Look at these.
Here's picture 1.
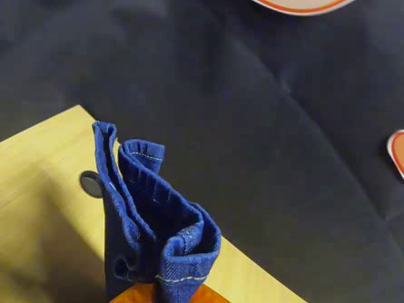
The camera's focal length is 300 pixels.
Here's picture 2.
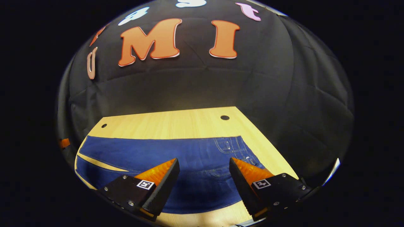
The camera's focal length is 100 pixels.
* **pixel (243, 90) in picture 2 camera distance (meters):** 0.657
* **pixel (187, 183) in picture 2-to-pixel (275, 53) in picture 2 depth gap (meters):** 0.219
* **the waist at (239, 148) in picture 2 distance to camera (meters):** 0.368
